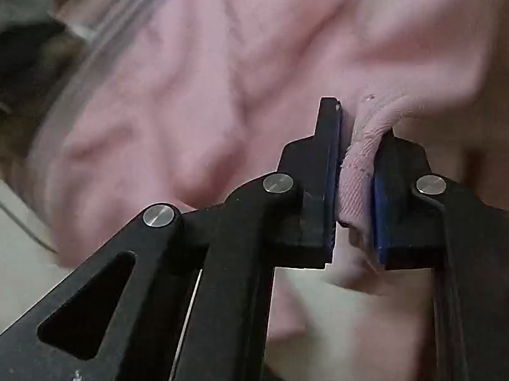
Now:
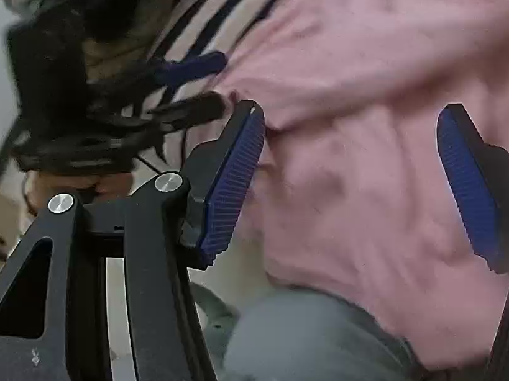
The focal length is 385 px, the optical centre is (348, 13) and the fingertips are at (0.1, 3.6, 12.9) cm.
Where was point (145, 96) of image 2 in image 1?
[24, 158]
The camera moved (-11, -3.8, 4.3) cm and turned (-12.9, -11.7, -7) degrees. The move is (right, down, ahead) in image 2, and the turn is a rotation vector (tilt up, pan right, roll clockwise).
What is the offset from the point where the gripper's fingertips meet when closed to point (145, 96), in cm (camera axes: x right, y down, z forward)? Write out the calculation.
Same point in image 1: (24, 158)
Lens distortion: too large to triangulate
Depth ≈ 27.0 cm
Right of the camera ≈ -16.2 cm
Down from the camera ≈ 6.6 cm
From the fingertips = (right, down, depth) - fingertips = (-16.2, 6.6, 27.0) - (0.1, 3.6, 12.9) = (-16.3, 3.0, 14.1) cm
Between the fingers? no
